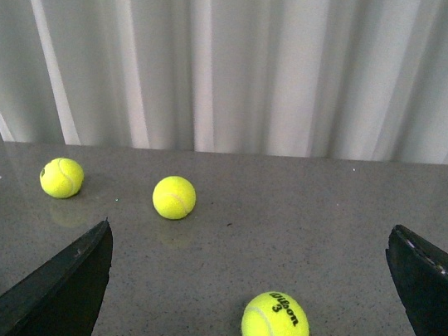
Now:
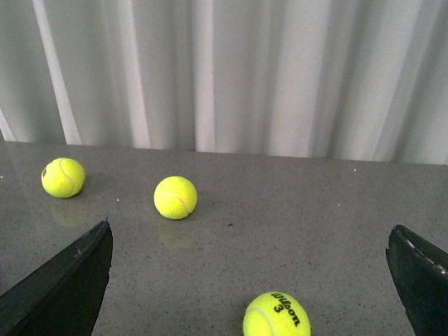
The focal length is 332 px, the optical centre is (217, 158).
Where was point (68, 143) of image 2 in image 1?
[67, 143]
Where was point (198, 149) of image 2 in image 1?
[197, 149]
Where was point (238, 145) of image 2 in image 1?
[237, 145]
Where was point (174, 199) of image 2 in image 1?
[173, 199]
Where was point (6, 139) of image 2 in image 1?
[4, 140]
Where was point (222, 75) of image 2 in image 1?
[221, 75]
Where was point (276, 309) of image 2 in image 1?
[275, 308]
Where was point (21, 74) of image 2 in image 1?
[20, 74]
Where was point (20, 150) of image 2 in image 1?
[19, 150]
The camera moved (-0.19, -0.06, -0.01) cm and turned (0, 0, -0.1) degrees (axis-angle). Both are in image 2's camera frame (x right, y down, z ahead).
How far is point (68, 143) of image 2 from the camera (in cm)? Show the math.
In image 1: (67, 143)
Lens distortion: small
Without the rotation = (67, 143) rotated by (0, 0, 0.1) degrees = (67, 143)
Shift in x = 67 - 68 = -1 px, too small to triangulate
Depth ≈ 74.7 cm
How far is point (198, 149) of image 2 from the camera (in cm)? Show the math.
In image 1: (197, 149)
Lens distortion: small
Without the rotation = (197, 149) rotated by (0, 0, 0.1) degrees = (197, 149)
Shift in x = 197 - 198 = -1 px, too small to triangulate
Depth ≈ 73.7 cm
